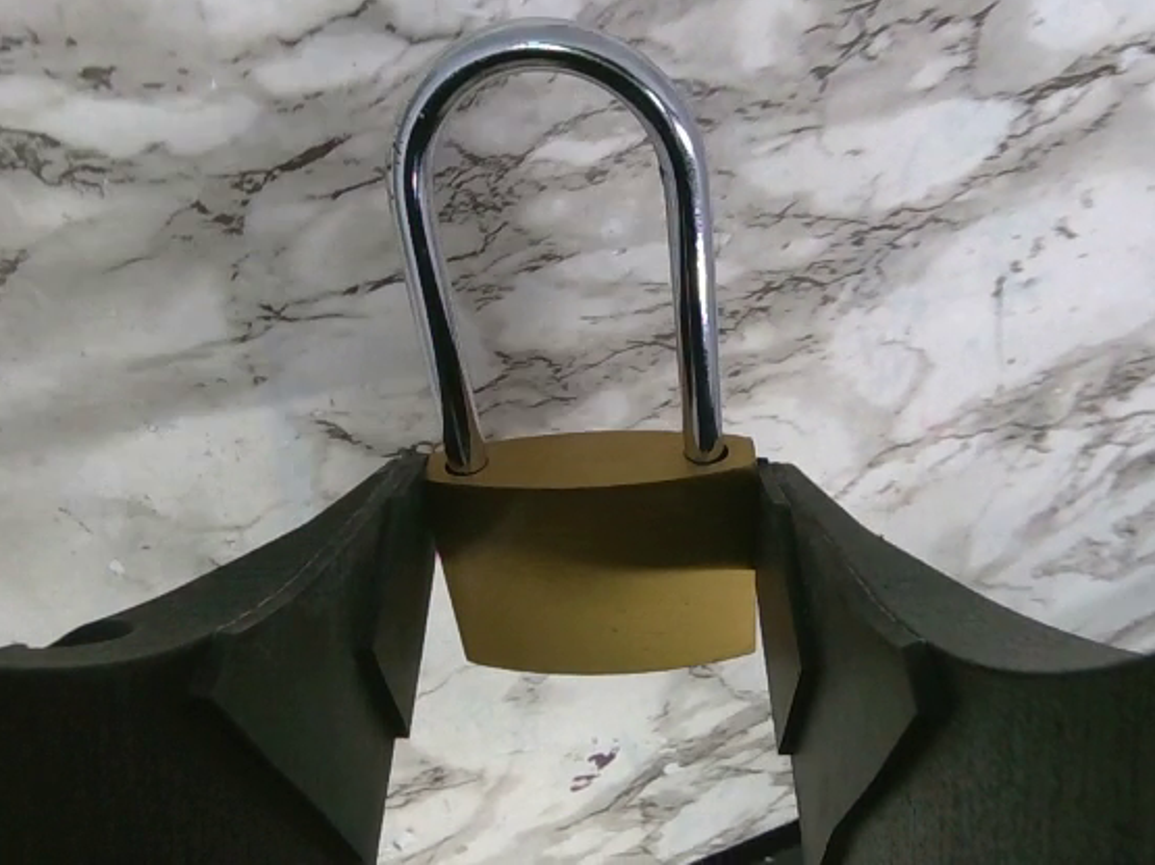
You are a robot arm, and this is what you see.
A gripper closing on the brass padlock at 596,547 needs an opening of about 5 cm.
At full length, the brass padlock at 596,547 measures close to 11 cm.
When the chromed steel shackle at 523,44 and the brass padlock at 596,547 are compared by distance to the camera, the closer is the chromed steel shackle.
